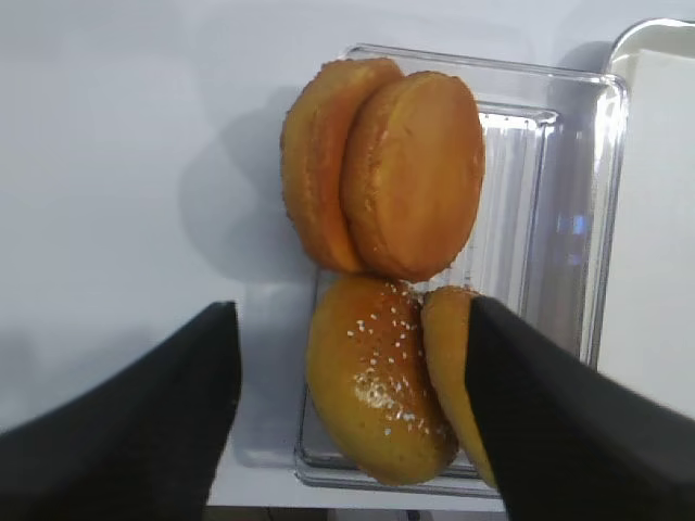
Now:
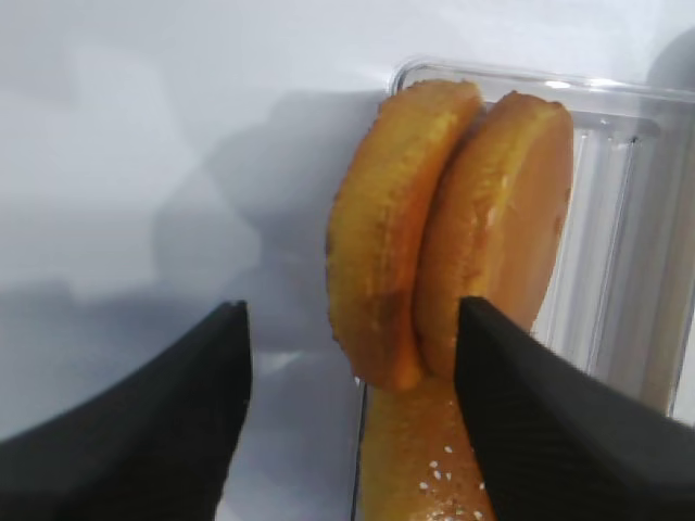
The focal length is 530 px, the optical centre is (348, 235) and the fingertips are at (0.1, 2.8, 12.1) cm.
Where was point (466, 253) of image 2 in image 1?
[370, 149]
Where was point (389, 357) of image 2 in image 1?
[320, 218]
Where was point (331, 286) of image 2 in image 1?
[283, 169]
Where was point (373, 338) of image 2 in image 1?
[308, 203]
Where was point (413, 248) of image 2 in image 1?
[338, 145]
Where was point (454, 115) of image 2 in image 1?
[371, 71]
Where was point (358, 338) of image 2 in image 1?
[299, 204]
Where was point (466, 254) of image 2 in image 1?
[370, 149]
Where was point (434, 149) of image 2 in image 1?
[353, 86]
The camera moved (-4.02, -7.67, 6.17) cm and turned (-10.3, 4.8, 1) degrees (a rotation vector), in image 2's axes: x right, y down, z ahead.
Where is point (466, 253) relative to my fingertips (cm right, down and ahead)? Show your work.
Match in image 1: (370, 149)
Lens distortion: small
With the camera's turn undone = (370, 149) rotated by (10.3, -4.8, -1) degrees = (323, 47)
Disparity in y = 47 - 253 = -206 px
Pixels from centre = 47 - 235 = -188 px
Depth = (focal length * move down - pixels from centre * move ahead) / disparity = (530 * (-7.67) - (-188) * 6.17) / (-206) = (-4065.1 - (-1159.96)) / (-206) = -2905.14 / (-206) = 14.1 cm
Right of the camera = (x - centre x) * depth / focal length = (466 - 348) * 14.1 / 530 = 3.1 cm
Down from the camera = (y - centre y) * depth / focal length = (253 - 235) * 14.1 / 530 = 0.5 cm
From the fingertips = (right, down, depth) - fingertips = (3.1, 0.5, 14.1) - (0.1, 2.8, 12.1) = (3.0, -2.3, 2.0) cm
Between the fingers? no
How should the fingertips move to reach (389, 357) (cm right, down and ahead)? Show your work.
Match in image 1: (320, 218)
Lens distortion: small
With the camera's turn undone = (320, 218) rotated by (10.3, -4.8, -1) degrees = (273, 121)
Disparity in y = 121 - 357 = -236 px
Pixels from centre = 121 - 235 = -114 px
Depth = (focal length * move down - pixels from centre * move ahead) / disparity = (530 * (-7.67) - (-114) * 6.17) / (-236) = (-4065.1 - (-703.38)) / (-236) = -3361.72 / (-236) = 14.2 cm
Right of the camera = (x - centre x) * depth / focal length = (389 - 348) * 14.2 / 530 = 1.1 cm
Down from the camera = (y - centre y) * depth / focal length = (357 - 235) * 14.2 / 530 = 3.3 cm
From the fingertips = (right, down, depth) - fingertips = (1.1, 3.3, 14.2) - (0.1, 2.8, 12.1) = (1.0, 0.5, 2.1) cm
Between the fingers? no
